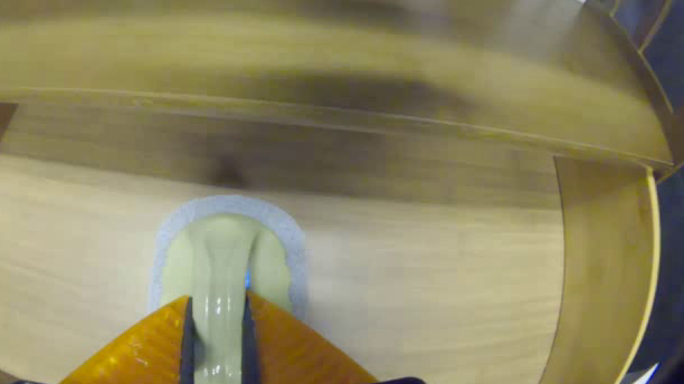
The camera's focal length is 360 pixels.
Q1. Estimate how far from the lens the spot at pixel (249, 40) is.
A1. 5.1 in

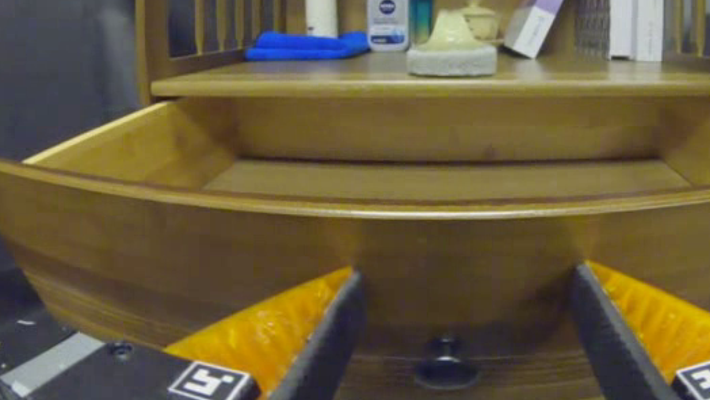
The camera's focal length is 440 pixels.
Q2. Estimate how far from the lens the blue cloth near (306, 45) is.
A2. 20.1 in

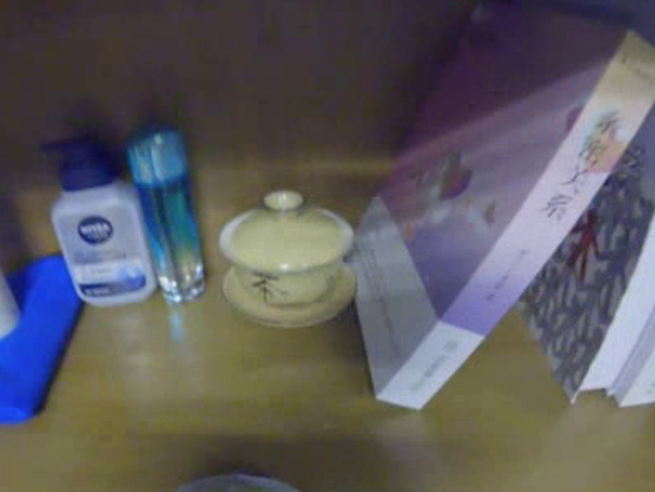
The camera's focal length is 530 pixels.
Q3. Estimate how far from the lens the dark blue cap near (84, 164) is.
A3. 11.5 in

